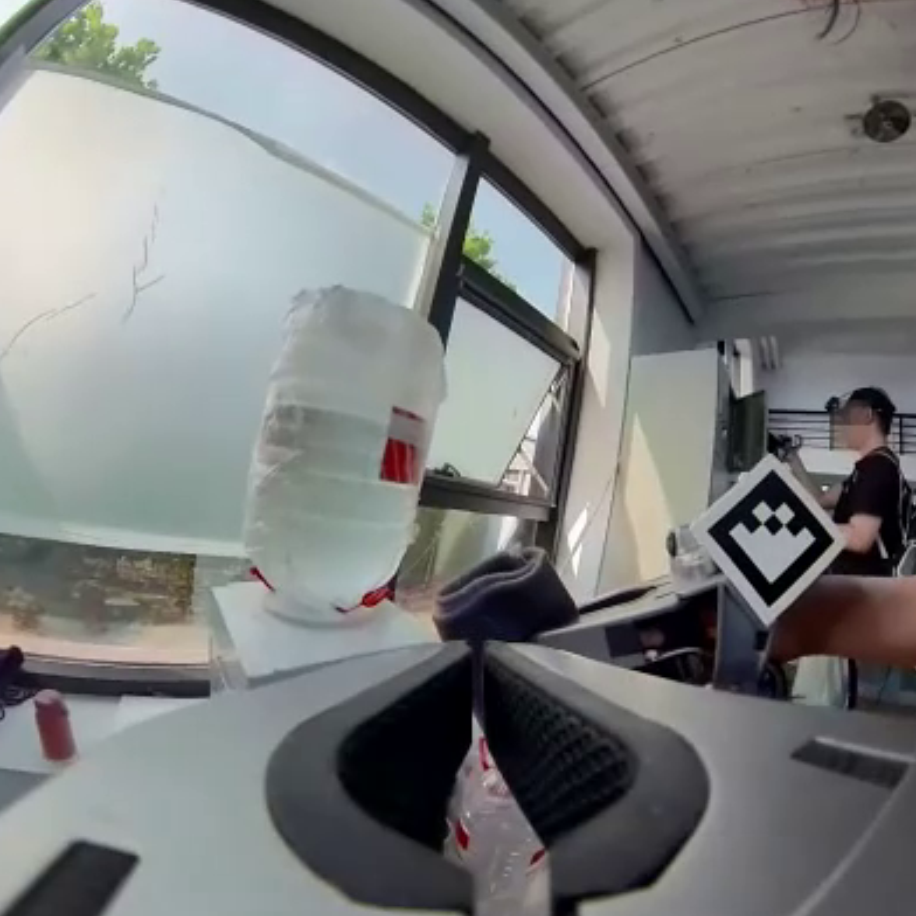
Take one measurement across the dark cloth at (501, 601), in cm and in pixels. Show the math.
True size: about 8.3 cm
Opposite edges: (439, 627), (560, 578)
Apparent size = sqrt((560 - 439)^2 + (627 - 578)^2) = 131 px
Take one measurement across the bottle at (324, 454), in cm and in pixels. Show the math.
True size: about 23.3 cm
Opposite edges: (259, 439), (420, 476)
Apparent size = sqrt((420 - 259)^2 + (476 - 439)^2) = 165 px
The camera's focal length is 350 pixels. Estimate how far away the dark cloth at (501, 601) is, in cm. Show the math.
Distance = focal length * true size / apparent size = 350 * 8.3 / 131 = 22.2 cm
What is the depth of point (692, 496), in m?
1.30
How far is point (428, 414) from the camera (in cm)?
53.3
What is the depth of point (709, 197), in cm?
148.7
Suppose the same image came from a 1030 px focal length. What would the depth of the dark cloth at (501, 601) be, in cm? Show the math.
Distance = focal length * true size / apparent size = 1030 * 8.3 / 131 = 65.3 cm
